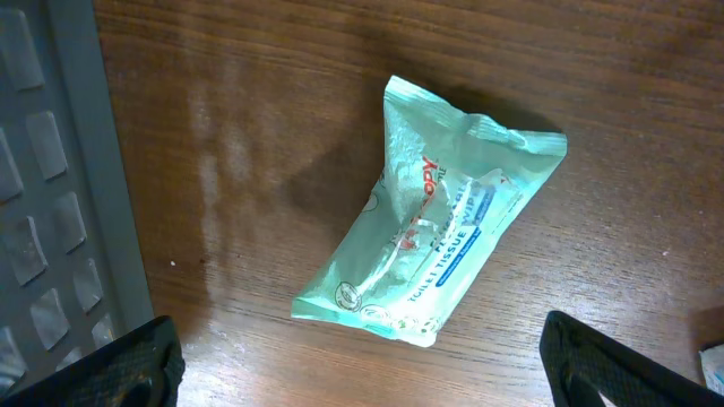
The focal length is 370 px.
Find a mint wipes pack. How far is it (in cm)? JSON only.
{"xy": [468, 167], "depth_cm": 14.5}
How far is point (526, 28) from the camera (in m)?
0.15
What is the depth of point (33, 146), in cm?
14.5
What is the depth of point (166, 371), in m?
0.09
